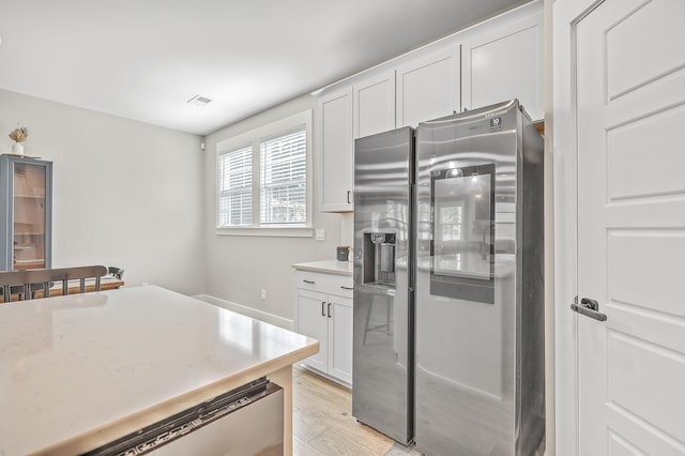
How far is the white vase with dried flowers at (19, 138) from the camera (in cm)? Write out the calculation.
Endpoints: (20, 125), (14, 154)
Actual size ≈ 31.2 cm
Apparent size = sqrt((20 - 14)^2 + (154 - 125)^2) = 30 px
Focal length ≈ 350 px
Depth = focal length * actual size / apparent size = 350 * 31.2 / 30 = 364.0 cm
